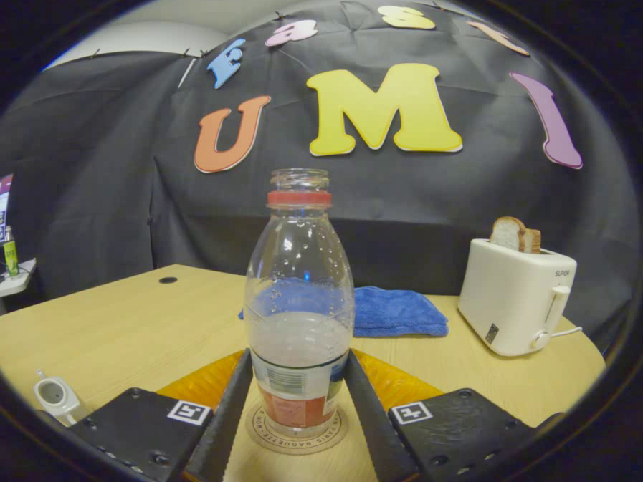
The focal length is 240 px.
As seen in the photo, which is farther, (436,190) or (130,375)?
(436,190)

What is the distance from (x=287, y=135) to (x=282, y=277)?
58.9 cm

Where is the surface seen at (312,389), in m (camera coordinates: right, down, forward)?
(-0.002, 0.092, 0.105)

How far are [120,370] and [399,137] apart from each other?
0.676m

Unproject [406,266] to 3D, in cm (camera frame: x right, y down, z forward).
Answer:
(19.4, 6.1, 51.2)

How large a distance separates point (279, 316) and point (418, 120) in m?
0.560

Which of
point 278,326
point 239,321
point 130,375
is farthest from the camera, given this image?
point 239,321

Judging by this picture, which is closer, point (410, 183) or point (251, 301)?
point (251, 301)

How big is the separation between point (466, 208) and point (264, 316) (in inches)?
19.62

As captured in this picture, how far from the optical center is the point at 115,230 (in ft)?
2.074

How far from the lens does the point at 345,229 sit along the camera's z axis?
547mm

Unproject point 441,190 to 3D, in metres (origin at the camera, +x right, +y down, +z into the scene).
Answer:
(0.261, -0.130, 0.458)

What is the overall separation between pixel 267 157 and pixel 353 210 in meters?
0.289

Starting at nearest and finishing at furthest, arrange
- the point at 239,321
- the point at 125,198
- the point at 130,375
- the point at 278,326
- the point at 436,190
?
the point at 278,326 < the point at 130,375 < the point at 239,321 < the point at 436,190 < the point at 125,198

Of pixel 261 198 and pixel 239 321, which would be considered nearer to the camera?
pixel 239 321

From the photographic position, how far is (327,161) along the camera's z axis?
545mm

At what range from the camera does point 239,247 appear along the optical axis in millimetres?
664

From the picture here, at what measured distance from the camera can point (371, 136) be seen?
49.7cm

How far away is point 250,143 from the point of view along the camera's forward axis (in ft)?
2.023

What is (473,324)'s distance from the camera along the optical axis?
1.013ft

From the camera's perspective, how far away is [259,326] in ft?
0.339

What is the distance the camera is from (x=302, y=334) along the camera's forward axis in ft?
0.333

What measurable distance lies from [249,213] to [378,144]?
0.393 metres
